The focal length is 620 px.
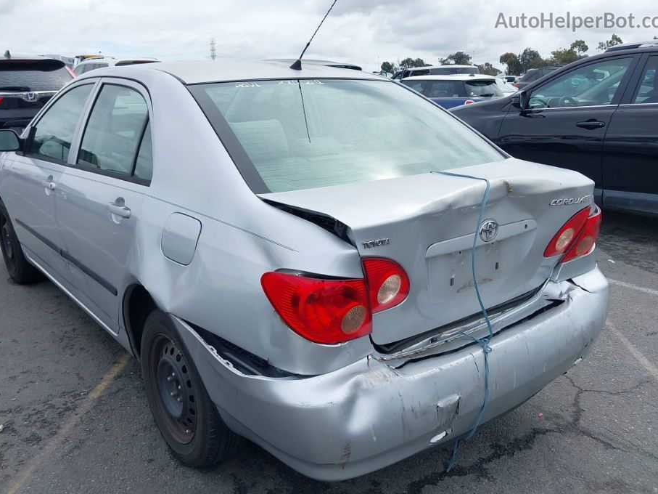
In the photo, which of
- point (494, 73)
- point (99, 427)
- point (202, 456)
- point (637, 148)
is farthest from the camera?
point (494, 73)

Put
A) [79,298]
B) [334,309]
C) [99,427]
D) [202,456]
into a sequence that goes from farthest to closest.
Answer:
[79,298]
[99,427]
[202,456]
[334,309]

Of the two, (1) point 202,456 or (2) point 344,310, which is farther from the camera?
(1) point 202,456

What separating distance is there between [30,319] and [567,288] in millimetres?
3457

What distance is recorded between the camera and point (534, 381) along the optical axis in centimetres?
231

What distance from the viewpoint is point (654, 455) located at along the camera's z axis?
2602 mm

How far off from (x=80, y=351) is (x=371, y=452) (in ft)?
7.88

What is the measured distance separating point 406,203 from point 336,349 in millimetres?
523

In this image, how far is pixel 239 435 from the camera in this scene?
2.33 meters

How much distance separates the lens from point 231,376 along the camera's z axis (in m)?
2.05

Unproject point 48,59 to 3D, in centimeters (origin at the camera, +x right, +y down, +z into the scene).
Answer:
(-356, -237, 796)

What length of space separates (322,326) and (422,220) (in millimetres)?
464

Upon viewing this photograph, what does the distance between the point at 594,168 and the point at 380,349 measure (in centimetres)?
446

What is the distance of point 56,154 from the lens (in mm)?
3698

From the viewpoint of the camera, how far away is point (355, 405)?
6.13 feet

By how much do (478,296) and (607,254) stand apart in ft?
11.9

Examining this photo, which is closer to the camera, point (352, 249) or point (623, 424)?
point (352, 249)

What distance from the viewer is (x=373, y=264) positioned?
1.91 metres

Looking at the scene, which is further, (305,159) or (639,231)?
(639,231)

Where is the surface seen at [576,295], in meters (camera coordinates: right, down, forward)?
(1.01, 0.20, 2.53)

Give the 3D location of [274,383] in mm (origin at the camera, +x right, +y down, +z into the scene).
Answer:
(-169, 422, 1917)

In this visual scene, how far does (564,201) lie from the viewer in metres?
2.42

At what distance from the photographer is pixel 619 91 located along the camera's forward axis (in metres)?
5.64
